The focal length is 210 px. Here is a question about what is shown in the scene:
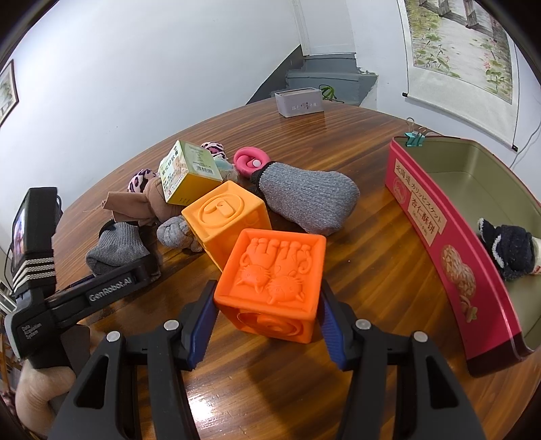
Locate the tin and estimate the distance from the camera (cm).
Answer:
(436,237), 12.6 cm

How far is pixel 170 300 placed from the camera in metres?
0.170

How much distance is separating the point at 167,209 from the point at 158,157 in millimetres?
377

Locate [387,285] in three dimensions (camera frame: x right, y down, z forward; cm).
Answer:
(9.4, 4.2, 13.6)

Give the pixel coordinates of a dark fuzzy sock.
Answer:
(507,247)

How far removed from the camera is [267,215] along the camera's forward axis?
0.157 meters

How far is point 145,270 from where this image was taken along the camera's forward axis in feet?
0.477

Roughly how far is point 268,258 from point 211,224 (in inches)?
2.23

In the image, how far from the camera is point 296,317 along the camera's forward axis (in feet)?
0.292

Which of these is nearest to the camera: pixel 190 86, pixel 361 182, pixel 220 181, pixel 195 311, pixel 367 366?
pixel 367 366

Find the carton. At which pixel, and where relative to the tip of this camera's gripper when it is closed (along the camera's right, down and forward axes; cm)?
(189, 175), offset (-6.8, -8.5, 4.1)

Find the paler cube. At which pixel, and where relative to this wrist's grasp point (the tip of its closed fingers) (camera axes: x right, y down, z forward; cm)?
[226,220], offset (-2.9, -4.4, 1.8)

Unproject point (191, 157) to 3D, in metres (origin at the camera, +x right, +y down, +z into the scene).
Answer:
(-0.071, -0.069, 0.181)

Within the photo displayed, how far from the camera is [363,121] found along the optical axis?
0.374m

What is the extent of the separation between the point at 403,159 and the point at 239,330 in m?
0.206

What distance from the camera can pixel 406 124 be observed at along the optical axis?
340 millimetres

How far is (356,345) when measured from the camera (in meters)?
0.067

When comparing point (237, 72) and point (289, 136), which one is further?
point (237, 72)

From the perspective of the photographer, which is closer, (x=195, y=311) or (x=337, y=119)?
(x=195, y=311)

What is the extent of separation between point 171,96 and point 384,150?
175.5cm

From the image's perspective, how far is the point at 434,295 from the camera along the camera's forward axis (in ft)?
0.382
